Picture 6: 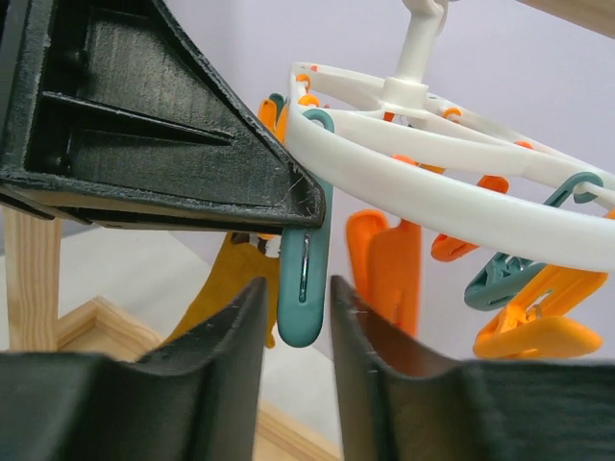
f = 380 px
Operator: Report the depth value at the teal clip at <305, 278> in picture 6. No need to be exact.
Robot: Estimated at 0.12 m.
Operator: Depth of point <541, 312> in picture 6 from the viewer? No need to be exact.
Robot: 0.14 m or so.
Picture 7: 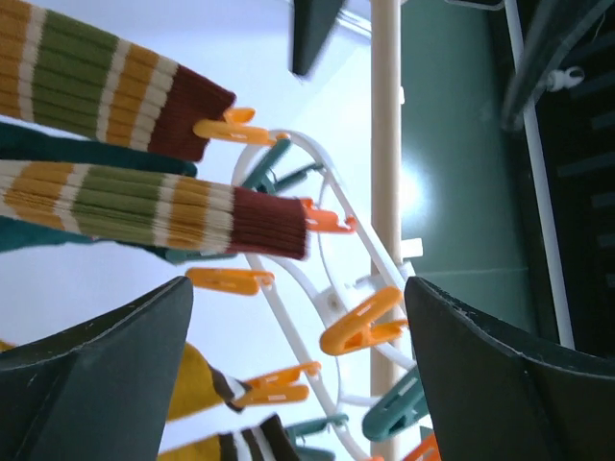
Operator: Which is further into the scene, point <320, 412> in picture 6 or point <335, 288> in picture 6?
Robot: Probably point <320, 412> in picture 6.
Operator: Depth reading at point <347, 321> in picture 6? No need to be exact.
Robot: 0.10 m.
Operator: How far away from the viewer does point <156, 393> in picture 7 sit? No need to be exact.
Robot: 0.11 m.
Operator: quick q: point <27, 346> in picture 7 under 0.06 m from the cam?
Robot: no
